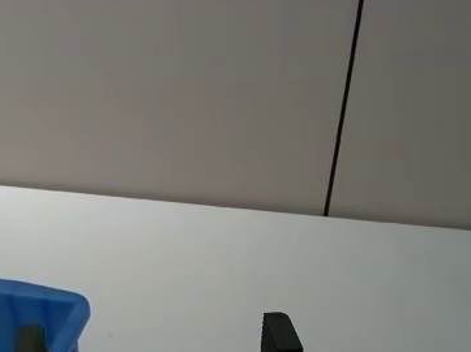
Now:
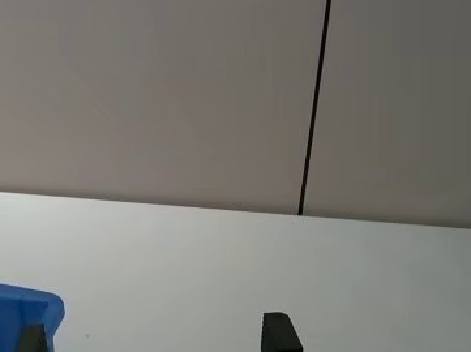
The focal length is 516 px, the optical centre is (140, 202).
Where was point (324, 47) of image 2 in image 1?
[354, 45]
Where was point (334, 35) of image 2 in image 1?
[365, 33]
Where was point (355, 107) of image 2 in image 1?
[385, 107]
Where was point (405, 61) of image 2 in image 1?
[438, 61]
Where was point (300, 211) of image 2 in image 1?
[326, 212]
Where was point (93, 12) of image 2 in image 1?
[118, 7]
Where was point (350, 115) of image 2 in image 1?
[379, 115]
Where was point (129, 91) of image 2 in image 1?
[153, 88]
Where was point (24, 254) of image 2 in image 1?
[45, 252]
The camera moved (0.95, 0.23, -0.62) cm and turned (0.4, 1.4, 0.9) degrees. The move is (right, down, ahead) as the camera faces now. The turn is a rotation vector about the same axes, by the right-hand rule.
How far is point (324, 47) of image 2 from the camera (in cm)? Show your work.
Same point in image 1: (354, 45)
Lens distortion: small
Corrected for the turn = (354, 45) rotated by (-0.4, -1.4, -0.9) degrees = (337, 47)
Disparity in x = 337 - 324 = 13 px
Pixels from centre = 337 - 140 = 197 px
Depth = (focal length * move right - pixels from centre * move ahead) / disparity = (516 * 0.95 - 197 * (-0.62)) / 13 = (490.2 - (-122.14)) / 13 = 612.34 / 13 = 47.1 cm
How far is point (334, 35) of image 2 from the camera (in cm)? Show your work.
Same point in image 1: (365, 33)
Lens distortion: small
Corrected for the turn = (365, 33) rotated by (-0.4, -1.4, -0.9) degrees = (347, 35)
Disparity in x = 347 - 334 = 13 px
Pixels from centre = 347 - 140 = 207 px
Depth = (focal length * move right - pixels from centre * move ahead) / disparity = (516 * 0.95 - 207 * (-0.62)) / 13 = (490.2 - (-128.34)) / 13 = 618.54 / 13 = 47.6 cm
